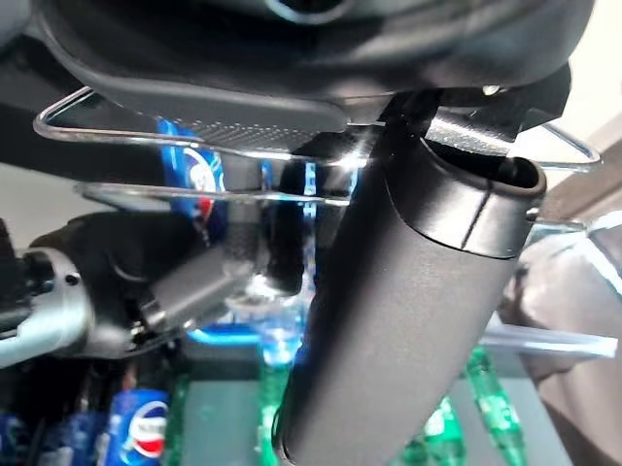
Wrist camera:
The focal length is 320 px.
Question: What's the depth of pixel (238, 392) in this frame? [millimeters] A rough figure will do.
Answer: 591

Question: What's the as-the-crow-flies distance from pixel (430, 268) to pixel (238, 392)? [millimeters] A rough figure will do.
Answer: 625

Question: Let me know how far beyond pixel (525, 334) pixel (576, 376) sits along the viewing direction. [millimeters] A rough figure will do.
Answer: 384

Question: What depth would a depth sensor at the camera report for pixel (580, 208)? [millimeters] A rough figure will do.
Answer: 960

